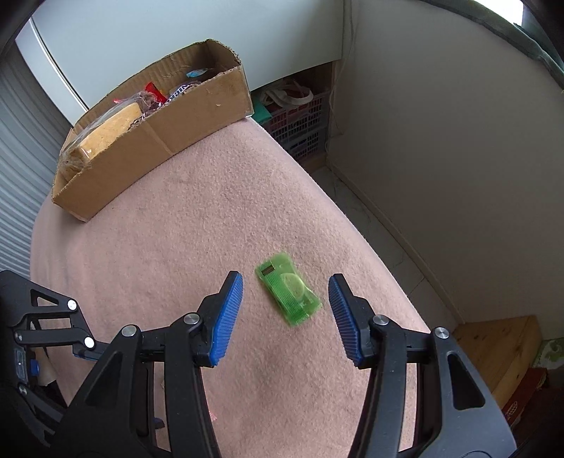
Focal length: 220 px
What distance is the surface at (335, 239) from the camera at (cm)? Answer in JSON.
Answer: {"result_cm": 15.3}
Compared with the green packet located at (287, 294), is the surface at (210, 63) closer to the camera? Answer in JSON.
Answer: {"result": false}
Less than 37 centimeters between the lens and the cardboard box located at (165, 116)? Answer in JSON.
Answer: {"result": true}
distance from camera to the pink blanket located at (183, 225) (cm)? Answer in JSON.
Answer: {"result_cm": 17.0}
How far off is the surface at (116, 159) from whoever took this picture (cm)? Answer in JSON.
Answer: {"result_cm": 15.8}
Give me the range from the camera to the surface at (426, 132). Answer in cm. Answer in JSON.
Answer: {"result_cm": 41.9}
